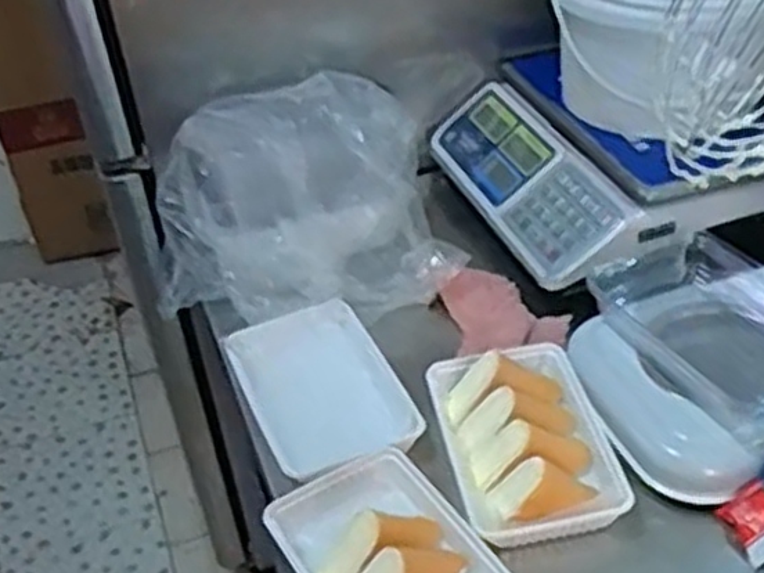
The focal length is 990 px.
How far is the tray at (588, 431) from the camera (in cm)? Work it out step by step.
Edge pixels: (506, 350), (565, 537)
Physical size ~ 16.9 cm
Apparent size = sqrt((565 - 506)**2 + (537 - 350)**2) = 196 px
Distance from the camera = focal length * physical size / apparent size = 990 * 16.9 / 196 = 85.4 cm
